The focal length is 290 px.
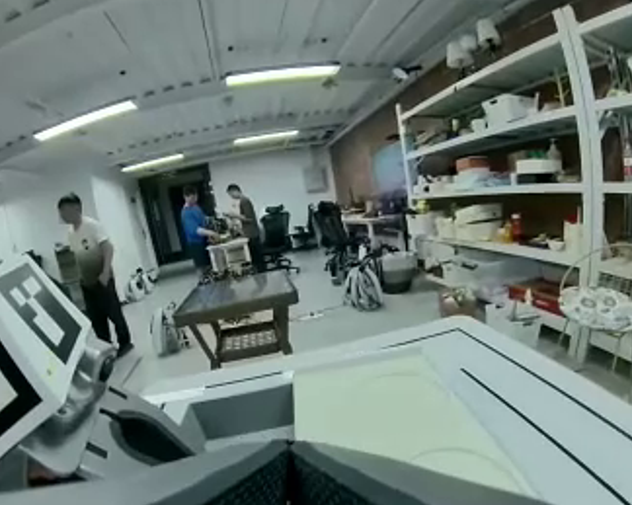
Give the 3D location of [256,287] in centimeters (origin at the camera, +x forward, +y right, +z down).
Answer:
(162.9, -33.5, 19.4)

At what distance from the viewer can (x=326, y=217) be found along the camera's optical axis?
16.118ft

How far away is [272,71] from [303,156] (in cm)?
267.8

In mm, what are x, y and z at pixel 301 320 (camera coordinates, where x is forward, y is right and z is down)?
(2829, -141, 667)

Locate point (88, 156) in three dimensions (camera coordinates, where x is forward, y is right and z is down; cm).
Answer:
(436.3, -392.7, -183.4)

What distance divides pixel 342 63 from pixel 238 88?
140.3 cm

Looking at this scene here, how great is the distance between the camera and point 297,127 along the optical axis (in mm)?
5423

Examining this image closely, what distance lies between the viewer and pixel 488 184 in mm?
2112

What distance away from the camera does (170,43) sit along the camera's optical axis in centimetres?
247.3

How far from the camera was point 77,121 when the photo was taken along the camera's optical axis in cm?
253.3

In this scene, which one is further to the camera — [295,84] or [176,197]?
[176,197]

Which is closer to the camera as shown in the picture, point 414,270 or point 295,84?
point 414,270

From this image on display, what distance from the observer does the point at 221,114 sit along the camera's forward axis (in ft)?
14.831

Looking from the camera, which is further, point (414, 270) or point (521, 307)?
point (414, 270)

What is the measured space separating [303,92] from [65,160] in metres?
4.217

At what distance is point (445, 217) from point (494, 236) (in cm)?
65.4

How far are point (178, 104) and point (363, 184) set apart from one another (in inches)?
133.46

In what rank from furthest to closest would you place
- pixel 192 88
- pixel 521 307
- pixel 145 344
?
pixel 192 88
pixel 145 344
pixel 521 307

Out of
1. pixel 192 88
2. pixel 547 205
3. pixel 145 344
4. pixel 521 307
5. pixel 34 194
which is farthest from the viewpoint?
pixel 34 194

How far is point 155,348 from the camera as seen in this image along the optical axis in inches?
93.34

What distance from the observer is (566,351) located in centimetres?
154.7

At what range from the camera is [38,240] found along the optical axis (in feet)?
13.393

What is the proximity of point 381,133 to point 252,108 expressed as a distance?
6.870 ft
